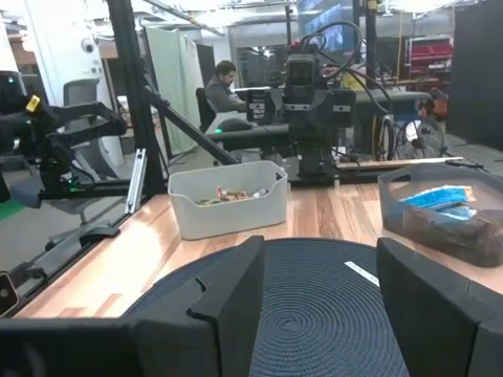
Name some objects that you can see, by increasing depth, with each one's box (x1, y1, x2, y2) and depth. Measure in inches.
black round placemat: [124, 239, 409, 377], 14.1 in
gray translucent plastic bin: [169, 161, 287, 240], 21.1 in
green curtain: [147, 28, 203, 154], 168.7 in
black partition panel: [197, 44, 216, 85], 182.0 in

